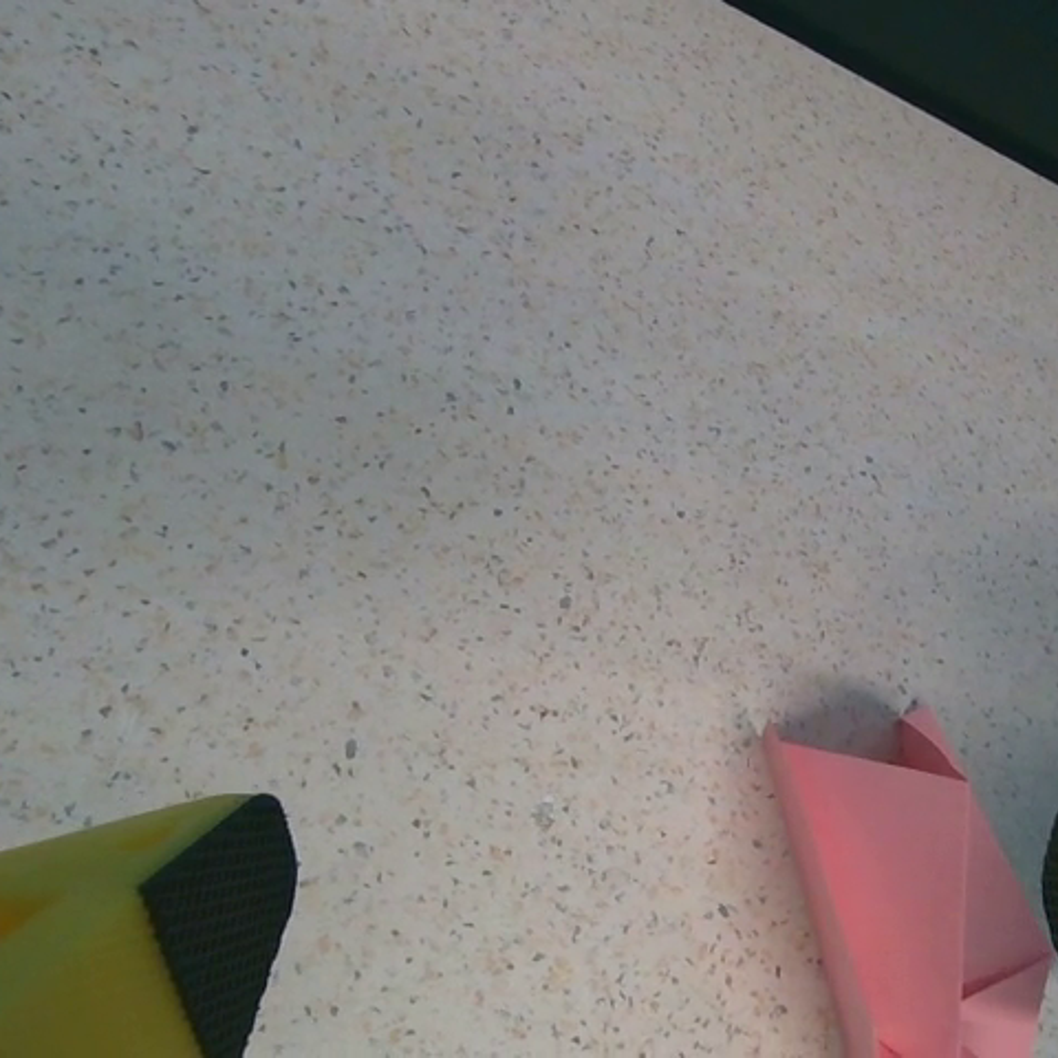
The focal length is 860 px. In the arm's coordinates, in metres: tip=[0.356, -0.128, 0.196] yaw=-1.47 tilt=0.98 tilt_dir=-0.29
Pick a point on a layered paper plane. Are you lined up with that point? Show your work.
Layered paper plane: pixel (935, 953)
Going straight down, the gripper lands at: (344, 868)
Gap right in the picture ~ 0.190 m
Gap up in the picture ~ -0.024 m
Picture right, in the arm's axes = (cos(yaw), sin(yaw)) = (cos(-1.47), sin(-1.47)) = (0.101, -0.995)
Picture up, in the arm's axes = (-sin(yaw), cos(yaw)) = (0.995, 0.101)
Move = gap right * picture right + gap up * picture up = 0.190 * (0.101, -0.995) + (-0.024) * (0.995, 0.101) = (-0.005, -0.191) m
New position = tip + move = (0.356, -0.128) + (-0.005, -0.191) = (0.351, -0.319) m
Length of the move = sqrt((-0.005)**2 + (-0.191)**2) = 0.191 m
Lined up (within 0.02 m)? 0.191 >= 0.02, so no
